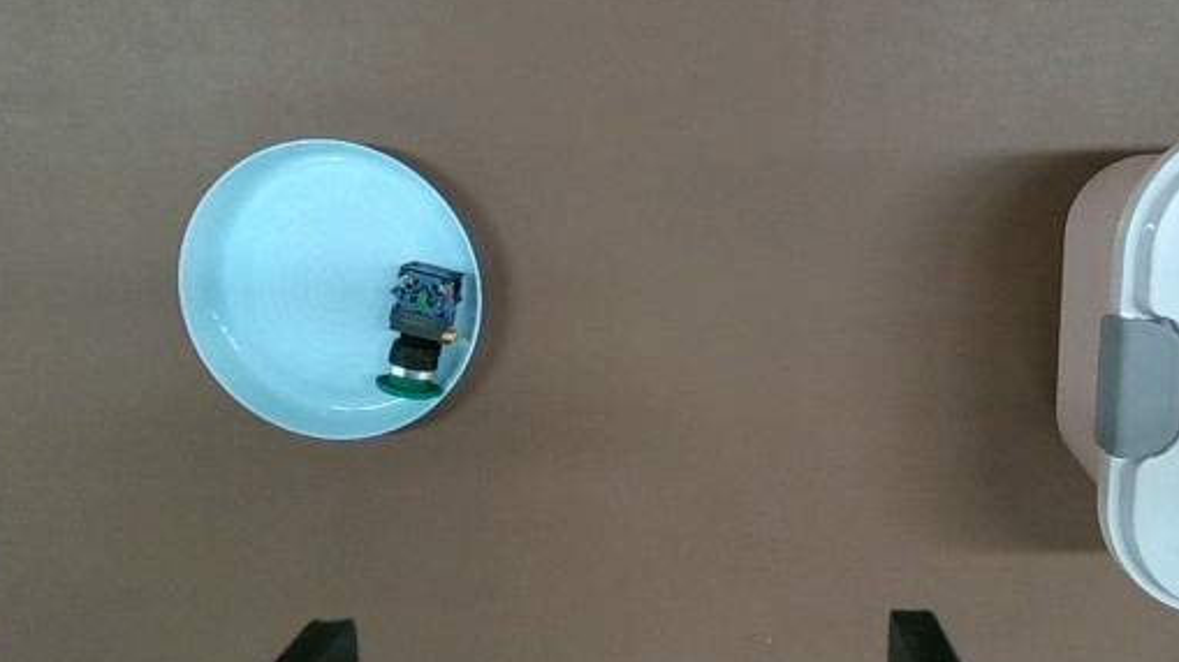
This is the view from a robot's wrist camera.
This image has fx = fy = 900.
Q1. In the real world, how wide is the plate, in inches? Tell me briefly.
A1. Looks like 7.4 inches.

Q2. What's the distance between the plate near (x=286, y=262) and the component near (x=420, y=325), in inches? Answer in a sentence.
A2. The distance is about 4.2 inches.

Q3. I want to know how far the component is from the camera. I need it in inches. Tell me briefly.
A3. Estimated at 20.8 inches.

